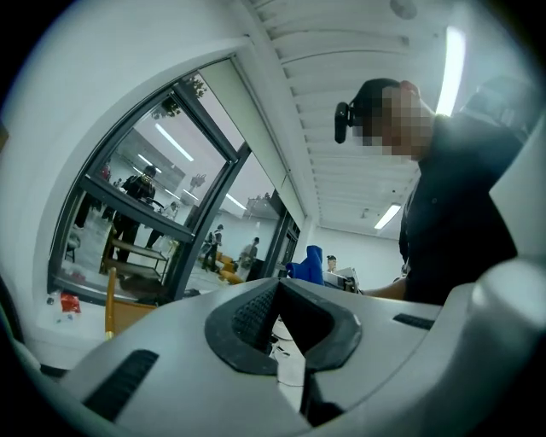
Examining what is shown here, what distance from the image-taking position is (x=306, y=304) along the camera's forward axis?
0.240 ft

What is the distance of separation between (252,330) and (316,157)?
2.402 metres

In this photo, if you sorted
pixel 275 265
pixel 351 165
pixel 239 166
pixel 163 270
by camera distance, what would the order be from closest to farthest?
1. pixel 163 270
2. pixel 239 166
3. pixel 351 165
4. pixel 275 265

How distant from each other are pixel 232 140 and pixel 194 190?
0.602 meters

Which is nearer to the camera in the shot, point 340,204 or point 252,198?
point 252,198

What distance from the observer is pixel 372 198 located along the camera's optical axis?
7.678 ft

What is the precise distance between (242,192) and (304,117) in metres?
1.346

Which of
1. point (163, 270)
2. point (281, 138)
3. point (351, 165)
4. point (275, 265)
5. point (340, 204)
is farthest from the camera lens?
point (340, 204)

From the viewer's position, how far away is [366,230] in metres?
3.382

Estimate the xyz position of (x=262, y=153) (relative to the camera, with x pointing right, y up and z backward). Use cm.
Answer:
(-16.4, 76.0, -145.4)

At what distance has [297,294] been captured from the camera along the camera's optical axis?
0.275ft

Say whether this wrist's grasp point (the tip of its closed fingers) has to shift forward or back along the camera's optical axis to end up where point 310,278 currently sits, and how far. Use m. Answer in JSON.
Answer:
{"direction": "forward", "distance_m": 0.105}

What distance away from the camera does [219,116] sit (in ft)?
2.941

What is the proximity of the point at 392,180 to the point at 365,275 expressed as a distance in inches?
101.56

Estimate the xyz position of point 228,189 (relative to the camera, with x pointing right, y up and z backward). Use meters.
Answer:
(-0.448, 0.246, -1.152)

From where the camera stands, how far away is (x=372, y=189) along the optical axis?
2.136m

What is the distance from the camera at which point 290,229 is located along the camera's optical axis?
278.9 centimetres

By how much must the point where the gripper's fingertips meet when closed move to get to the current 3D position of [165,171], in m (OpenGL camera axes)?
(-0.784, 0.369, -0.598)

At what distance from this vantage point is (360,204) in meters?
2.669

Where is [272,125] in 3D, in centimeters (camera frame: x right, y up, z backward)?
(-4.3, 115.8, -145.0)

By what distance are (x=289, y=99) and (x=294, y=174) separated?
1.204 meters

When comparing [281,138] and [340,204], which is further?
[340,204]

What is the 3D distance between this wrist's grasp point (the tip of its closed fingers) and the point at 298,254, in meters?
3.263

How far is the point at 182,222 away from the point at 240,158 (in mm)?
815

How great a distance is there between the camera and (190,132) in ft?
2.598

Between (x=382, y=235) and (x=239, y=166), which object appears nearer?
(x=239, y=166)

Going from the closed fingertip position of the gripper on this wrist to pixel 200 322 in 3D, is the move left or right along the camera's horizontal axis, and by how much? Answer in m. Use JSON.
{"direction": "left", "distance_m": 0.042}
